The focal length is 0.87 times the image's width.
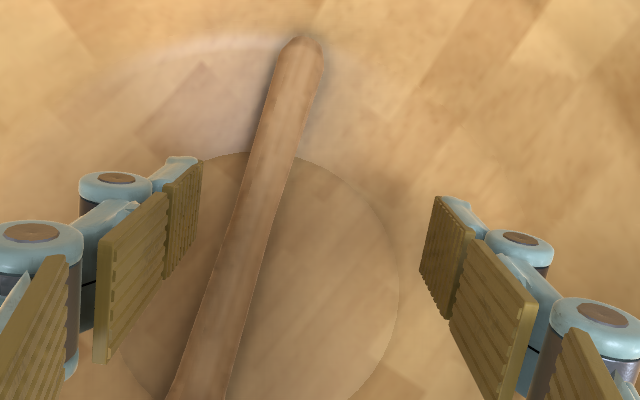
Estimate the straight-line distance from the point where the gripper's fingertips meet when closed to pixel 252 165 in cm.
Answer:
5.8

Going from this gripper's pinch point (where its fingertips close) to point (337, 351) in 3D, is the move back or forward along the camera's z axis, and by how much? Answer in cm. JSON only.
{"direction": "forward", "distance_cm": 5.2}

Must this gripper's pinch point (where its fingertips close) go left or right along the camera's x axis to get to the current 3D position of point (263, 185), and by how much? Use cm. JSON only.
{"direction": "left", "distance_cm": 2.2}

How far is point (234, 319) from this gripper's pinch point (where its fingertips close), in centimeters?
4.9

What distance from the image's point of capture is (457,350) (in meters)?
0.24

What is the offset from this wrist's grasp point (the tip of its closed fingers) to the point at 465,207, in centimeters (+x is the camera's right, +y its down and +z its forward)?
(5.6, -1.0, 0.8)

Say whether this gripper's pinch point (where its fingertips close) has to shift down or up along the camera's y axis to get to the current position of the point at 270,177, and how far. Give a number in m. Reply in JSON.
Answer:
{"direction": "up", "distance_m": 0.022}

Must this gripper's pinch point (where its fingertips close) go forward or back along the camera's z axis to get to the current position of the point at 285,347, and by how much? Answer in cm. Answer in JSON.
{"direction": "forward", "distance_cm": 5.1}

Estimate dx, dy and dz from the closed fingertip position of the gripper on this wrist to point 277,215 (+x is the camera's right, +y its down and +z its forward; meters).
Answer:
(-0.019, -0.005, 0.075)

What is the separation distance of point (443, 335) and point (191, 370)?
11.0cm

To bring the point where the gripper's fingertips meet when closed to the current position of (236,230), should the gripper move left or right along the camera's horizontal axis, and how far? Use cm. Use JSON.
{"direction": "left", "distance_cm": 3.2}

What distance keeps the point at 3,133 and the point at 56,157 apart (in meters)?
0.02

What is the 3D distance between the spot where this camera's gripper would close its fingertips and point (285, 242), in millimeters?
72

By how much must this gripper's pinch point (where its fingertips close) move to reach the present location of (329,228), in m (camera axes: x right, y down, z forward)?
(0.007, 0.001, 0.075)

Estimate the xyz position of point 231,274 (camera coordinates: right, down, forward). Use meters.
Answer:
(-0.035, 0.030, 0.223)

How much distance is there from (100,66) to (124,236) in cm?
16.0

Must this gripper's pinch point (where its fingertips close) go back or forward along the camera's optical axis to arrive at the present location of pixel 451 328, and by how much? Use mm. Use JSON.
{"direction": "back", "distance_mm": 23}

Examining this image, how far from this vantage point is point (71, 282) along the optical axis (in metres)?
0.12

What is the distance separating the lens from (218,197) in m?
0.28

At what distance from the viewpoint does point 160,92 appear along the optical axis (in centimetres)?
27.6
